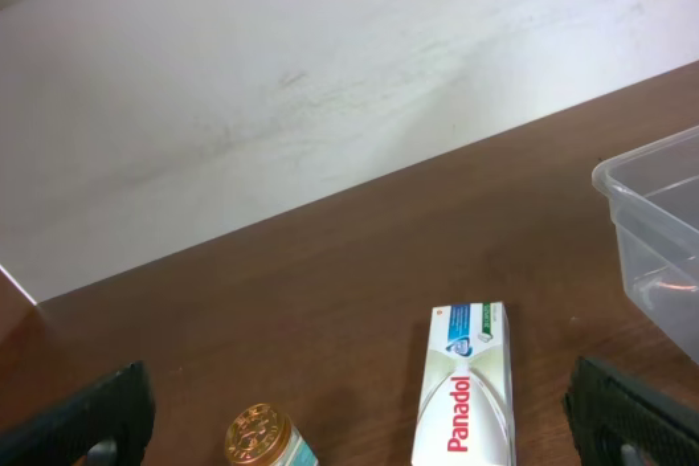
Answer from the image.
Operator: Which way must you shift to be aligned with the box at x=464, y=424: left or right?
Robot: right
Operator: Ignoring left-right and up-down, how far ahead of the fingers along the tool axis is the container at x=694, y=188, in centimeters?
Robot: 19.3
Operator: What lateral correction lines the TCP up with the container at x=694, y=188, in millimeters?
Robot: right 218
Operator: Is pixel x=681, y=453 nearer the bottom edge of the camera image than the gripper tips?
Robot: yes
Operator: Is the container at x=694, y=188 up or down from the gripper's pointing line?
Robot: down
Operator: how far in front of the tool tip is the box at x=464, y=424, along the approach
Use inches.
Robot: 3.6
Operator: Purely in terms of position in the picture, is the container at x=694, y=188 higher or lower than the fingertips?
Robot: higher
